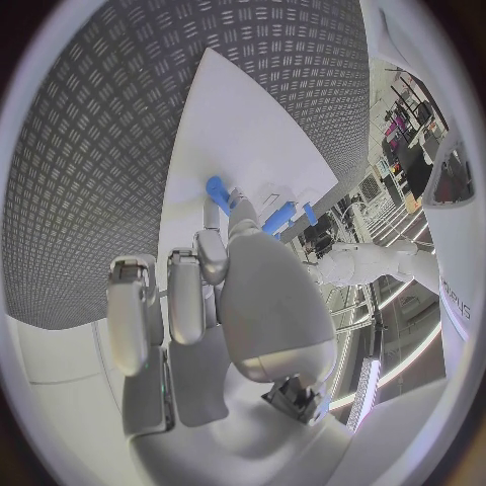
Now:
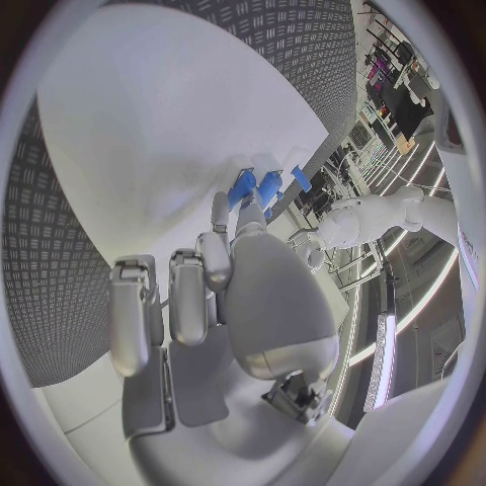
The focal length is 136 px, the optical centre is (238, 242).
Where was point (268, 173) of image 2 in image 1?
[287, 202]
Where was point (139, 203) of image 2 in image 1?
[200, 191]
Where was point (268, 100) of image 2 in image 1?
[297, 152]
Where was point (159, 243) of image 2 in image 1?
[195, 229]
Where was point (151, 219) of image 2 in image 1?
[201, 206]
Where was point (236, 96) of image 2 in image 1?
[279, 146]
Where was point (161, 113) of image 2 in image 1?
[239, 142]
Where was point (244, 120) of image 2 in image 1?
[279, 161]
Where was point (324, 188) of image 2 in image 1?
[328, 231]
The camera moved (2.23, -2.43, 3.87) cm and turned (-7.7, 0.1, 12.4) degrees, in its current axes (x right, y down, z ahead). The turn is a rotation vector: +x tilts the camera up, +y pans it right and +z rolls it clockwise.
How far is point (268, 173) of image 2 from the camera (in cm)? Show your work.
Match in image 1: (287, 202)
Lens distortion: too large to triangulate
Estimated depth ≈ 12.7 cm
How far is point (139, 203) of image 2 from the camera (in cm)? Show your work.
Match in image 1: (200, 191)
Lens distortion: too large to triangulate
Estimated depth ≈ 7.6 cm
